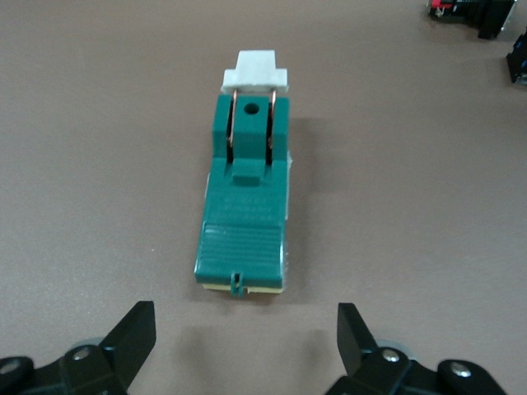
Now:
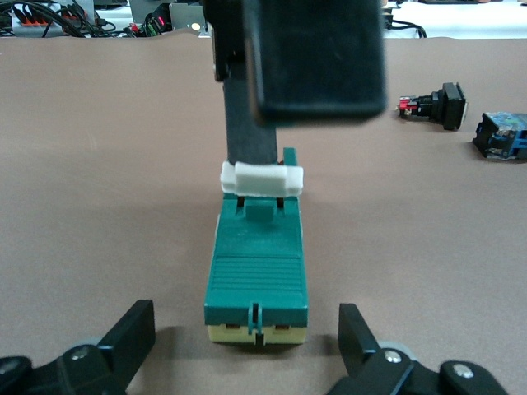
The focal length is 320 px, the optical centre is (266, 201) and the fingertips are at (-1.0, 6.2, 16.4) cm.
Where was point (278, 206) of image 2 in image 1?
[266, 166]
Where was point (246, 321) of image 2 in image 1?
[229, 285]
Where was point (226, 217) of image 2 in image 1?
[214, 180]
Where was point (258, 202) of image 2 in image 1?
[246, 161]
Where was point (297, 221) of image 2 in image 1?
[283, 185]
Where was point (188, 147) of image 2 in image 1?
[184, 63]
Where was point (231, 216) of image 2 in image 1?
[220, 178]
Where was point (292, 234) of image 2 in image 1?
[276, 201]
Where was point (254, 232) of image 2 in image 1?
[241, 198]
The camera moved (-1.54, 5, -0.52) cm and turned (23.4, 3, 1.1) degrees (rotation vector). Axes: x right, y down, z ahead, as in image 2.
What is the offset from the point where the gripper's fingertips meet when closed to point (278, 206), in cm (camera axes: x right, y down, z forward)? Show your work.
Same point in image 1: (266, 166)
Lens distortion: small
Corrected for the turn = (266, 166) rotated by (-23.4, -3, -1.1) degrees = (249, 300)
Parallax in y = 300 - 206 = 94 px
Pixels from centre = 300 - 201 = 99 px
Depth = (focal length * move down - pixels from centre * move ahead) / parallax = (320 * 5 - 99 * (-0.52)) / 94 = (1600 - (-51.48)) / 94 = 1651.48 / 94 = 17.6 cm
Right of the camera = (x - centre x) * depth / focal length = (278 - 266) * 17.6 / 320 = 0.7 cm
Down from the camera = (y - centre y) * depth / focal length = (206 - 201) * 17.6 / 320 = 0.3 cm
From the fingertips = (right, down, depth) - fingertips = (0.7, 0.3, 17.6) - (-1.0, 6.2, 16.4) = (1.7, -5.9, 1.2) cm
Between the fingers? no
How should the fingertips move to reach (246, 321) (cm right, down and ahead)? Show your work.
Same point in image 1: (229, 285)
Lens distortion: small
Corrected for the turn = (229, 285) rotated by (-23.4, -3, -1.1) degrees = (205, 455)
Parallax in y = 455 - 321 = 134 px
Pixels from centre = 455 - 201 = 254 px
Depth = (focal length * move down - pixels from centre * move ahead) / parallax = (320 * 5 - 254 * (-0.52)) / 134 = (1600 - (-132.08)) / 134 = 1732.08 / 134 = 12.9 cm
Right of the camera = (x - centre x) * depth / focal length = (246 - 266) * 12.9 / 320 = -0.8 cm
Down from the camera = (y - centre y) * depth / focal length = (321 - 201) * 12.9 / 320 = 4.8 cm
From the fingertips = (right, down, depth) - fingertips = (-0.8, 4.8, 12.9) - (-1.0, 6.2, 16.4) = (0.2, -1.4, -3.5) cm
Between the fingers? maybe
